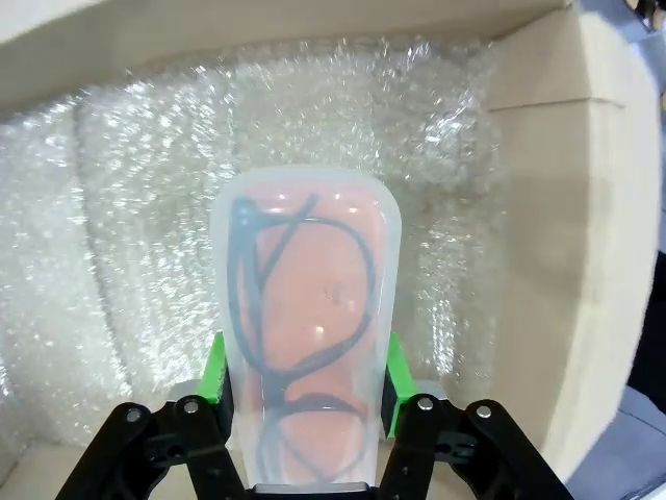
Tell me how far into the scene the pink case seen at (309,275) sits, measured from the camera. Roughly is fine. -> The pink case seen at (309,275) sits about 12 centimetres away.
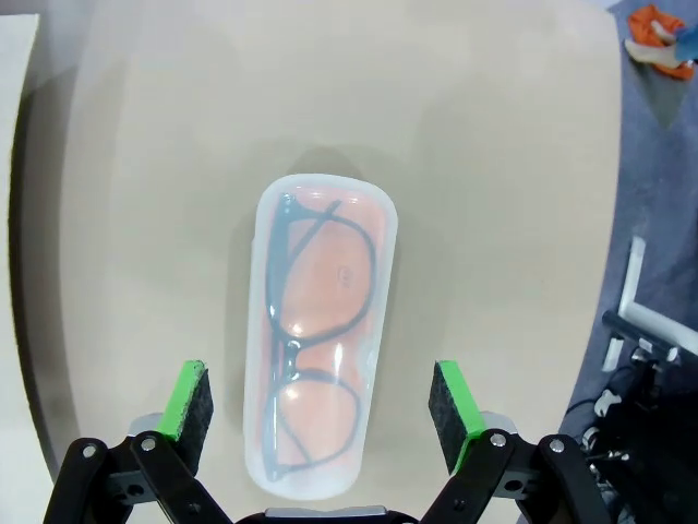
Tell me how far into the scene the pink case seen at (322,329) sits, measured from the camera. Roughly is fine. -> The pink case seen at (322,329) sits about 20 centimetres away.
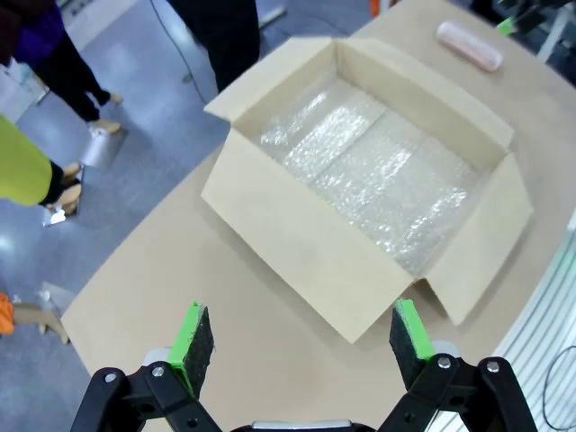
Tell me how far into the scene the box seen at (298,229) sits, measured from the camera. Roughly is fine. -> The box seen at (298,229) sits about 45 centimetres away.
